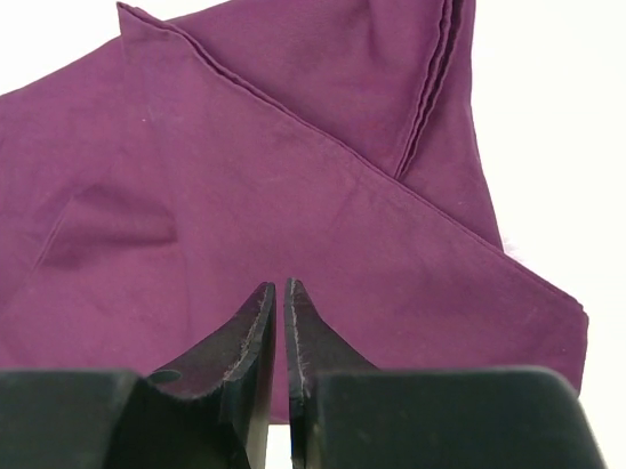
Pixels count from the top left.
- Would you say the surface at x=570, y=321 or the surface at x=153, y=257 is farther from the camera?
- The surface at x=153, y=257.
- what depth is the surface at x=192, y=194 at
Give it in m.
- 0.289 meters.
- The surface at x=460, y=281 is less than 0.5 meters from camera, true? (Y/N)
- Y.
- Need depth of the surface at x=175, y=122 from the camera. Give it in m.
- 0.285 meters.
